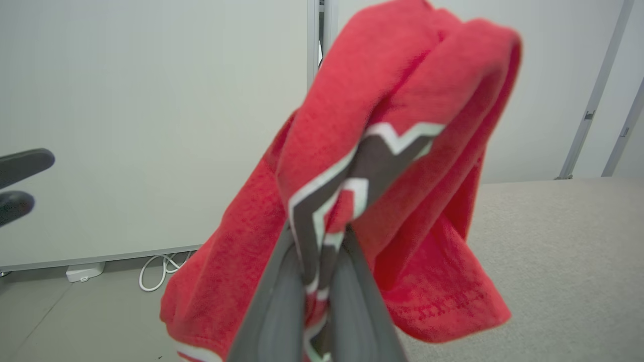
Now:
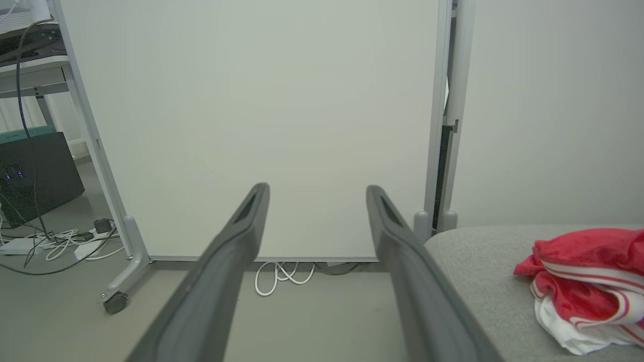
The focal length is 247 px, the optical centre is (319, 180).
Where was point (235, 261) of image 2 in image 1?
on the gripper
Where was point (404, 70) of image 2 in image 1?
[279, 57]
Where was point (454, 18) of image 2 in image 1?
[321, 11]
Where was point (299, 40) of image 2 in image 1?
[166, 15]
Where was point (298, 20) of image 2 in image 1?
out of view
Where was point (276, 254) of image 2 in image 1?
[163, 246]
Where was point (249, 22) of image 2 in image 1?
out of view
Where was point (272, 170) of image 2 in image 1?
[147, 155]
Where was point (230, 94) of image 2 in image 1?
[85, 69]
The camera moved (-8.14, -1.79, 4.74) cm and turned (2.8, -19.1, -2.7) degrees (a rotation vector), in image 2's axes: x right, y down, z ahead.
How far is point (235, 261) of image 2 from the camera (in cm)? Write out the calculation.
Same point in image 1: it moves with the camera, so can't triangulate
Depth ≈ 7.3 cm
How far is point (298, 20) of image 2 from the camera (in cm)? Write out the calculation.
Same point in image 1: out of view, so can't triangulate
Depth ≈ 57.0 cm
